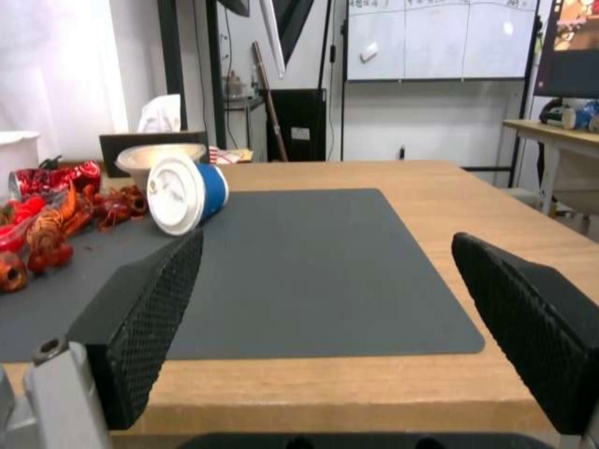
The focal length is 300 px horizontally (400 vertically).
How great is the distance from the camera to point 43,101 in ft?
2.583

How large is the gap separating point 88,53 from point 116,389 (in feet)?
2.832

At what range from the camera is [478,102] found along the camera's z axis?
111.09 inches

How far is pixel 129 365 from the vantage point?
66 millimetres

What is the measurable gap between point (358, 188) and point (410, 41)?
85.61 inches

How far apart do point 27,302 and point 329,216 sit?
1.204ft

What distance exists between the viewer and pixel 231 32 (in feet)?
8.417

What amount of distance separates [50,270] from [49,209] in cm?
10.2

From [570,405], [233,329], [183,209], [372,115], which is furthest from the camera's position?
[372,115]

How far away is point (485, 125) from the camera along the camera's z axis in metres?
2.877

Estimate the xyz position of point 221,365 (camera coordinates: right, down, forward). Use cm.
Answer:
(-6.0, 7.8, 23.0)

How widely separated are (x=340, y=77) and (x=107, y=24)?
2.218 metres

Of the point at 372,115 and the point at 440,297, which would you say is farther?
the point at 372,115

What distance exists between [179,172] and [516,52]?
289.1 cm

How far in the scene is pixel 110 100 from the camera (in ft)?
2.462

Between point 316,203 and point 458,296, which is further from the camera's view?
point 316,203

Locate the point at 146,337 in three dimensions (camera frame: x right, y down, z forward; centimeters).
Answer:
(-3.7, 2.0, 7.3)

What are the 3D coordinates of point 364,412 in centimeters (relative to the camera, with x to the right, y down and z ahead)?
(4.2, 9.1, 19.8)

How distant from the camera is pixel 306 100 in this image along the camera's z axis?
2694 millimetres

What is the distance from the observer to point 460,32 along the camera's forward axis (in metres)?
2.340

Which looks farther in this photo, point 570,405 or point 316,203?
point 316,203

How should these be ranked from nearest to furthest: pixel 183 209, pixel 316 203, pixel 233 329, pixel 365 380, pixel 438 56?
1. pixel 365 380
2. pixel 233 329
3. pixel 183 209
4. pixel 316 203
5. pixel 438 56

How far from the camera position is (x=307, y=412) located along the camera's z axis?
199mm
